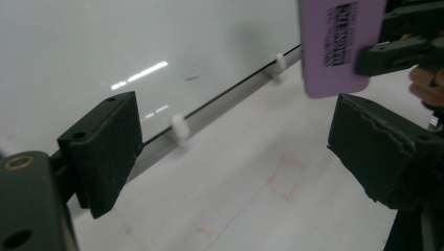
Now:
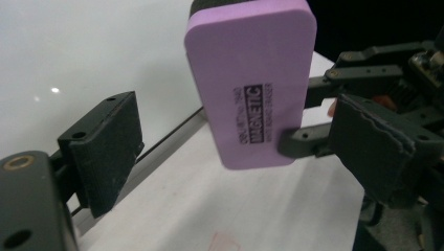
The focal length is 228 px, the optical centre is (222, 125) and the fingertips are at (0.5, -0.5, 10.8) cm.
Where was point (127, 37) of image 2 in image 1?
out of view
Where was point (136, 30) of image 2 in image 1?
out of view
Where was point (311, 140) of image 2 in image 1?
[387, 51]
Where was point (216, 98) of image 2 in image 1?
[312, 20]
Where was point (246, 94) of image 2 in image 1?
[337, 14]
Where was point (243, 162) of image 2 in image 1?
[323, 88]
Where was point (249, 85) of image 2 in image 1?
[340, 5]
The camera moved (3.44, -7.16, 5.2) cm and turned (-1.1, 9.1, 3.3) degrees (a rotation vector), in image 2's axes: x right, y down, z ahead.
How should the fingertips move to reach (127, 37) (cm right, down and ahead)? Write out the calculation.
Match in image 1: out of view, so can't triangulate
Estimated depth ~ 17.2 cm
Right of the camera = (x - centre x) * depth / focal length = (127 - 222) * 17.2 / 228 = -7.2 cm
Down from the camera = (y - centre y) * depth / focal length = (37 - 125) * 17.2 / 228 = -6.6 cm
From the fingertips = (right, down, depth) - fingertips = (-7.2, -6.6, 17.2) - (0.5, -0.5, 10.8) = (-7.7, -6.1, 6.4) cm
Between the fingers? no
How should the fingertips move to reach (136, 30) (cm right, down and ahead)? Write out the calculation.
Match in image 1: out of view, so can't triangulate
Estimated depth ~ 17.7 cm
Right of the camera = (x - centre x) * depth / focal length = (136 - 222) * 17.7 / 228 = -6.7 cm
Down from the camera = (y - centre y) * depth / focal length = (30 - 125) * 17.7 / 228 = -7.4 cm
From the fingertips = (right, down, depth) - fingertips = (-6.7, -7.4, 17.7) - (0.5, -0.5, 10.8) = (-7.2, -6.9, 6.9) cm
Between the fingers? no
